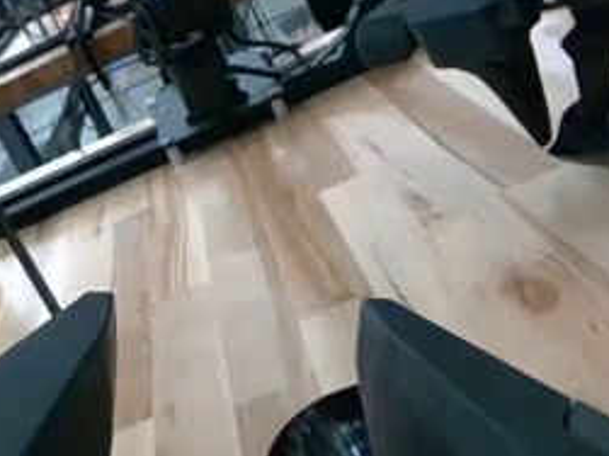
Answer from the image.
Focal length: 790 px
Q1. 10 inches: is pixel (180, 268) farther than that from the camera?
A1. Yes

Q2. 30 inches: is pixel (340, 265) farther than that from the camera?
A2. No

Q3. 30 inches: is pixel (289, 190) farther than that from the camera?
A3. No

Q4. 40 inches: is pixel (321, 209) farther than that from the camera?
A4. No

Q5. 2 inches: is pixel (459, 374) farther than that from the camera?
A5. Yes

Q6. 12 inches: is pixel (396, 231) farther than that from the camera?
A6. Yes

